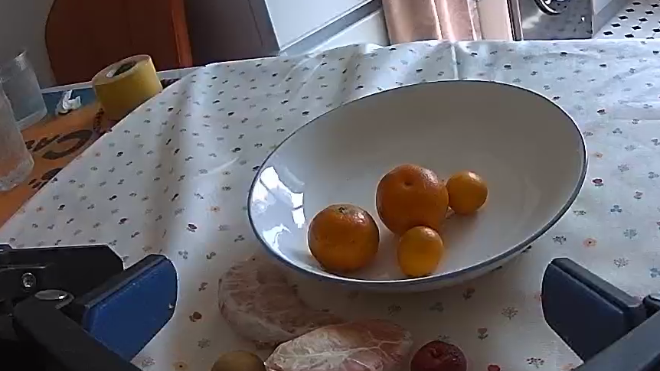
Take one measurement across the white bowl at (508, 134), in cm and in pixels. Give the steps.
Physical span ≈ 19.7 cm
Opposite edges: (253, 229), (583, 146)
Span in pixels = √((583 − 253)² + (229 − 146)²) = 340 px
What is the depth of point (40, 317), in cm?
7.8
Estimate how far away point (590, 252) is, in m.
0.290
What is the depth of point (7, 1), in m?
1.203
